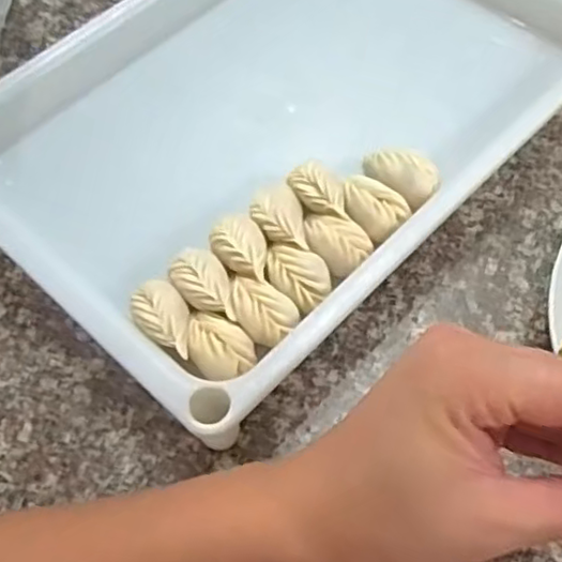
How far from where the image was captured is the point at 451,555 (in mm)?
233

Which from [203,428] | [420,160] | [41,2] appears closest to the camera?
[203,428]

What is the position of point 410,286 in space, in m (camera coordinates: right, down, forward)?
(0.075, 0.004, 0.402)

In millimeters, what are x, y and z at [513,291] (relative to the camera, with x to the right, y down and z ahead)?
(134, 7, 397)

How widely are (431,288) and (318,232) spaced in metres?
0.08

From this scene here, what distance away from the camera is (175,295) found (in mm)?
351

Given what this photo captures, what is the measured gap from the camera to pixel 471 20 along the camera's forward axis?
0.49 m

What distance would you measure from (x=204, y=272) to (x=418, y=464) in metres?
0.16

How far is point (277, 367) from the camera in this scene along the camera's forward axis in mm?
332

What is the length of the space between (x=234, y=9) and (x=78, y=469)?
0.32 meters

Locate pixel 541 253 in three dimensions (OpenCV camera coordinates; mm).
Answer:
(154, -16, 409)

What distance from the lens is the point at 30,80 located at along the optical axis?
1.424ft

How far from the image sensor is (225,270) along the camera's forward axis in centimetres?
36.1

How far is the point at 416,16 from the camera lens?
49.2 cm

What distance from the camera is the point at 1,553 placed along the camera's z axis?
0.867 feet

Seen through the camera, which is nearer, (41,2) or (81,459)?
(81,459)

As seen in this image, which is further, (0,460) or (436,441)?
(0,460)

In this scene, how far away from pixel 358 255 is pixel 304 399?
8.2 cm

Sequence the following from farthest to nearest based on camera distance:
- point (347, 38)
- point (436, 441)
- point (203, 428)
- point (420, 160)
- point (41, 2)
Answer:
point (41, 2), point (347, 38), point (420, 160), point (203, 428), point (436, 441)

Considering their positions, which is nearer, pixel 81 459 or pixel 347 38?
pixel 81 459

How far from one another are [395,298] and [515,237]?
0.280 ft

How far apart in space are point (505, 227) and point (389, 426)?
0.22 meters

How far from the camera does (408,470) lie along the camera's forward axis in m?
0.23
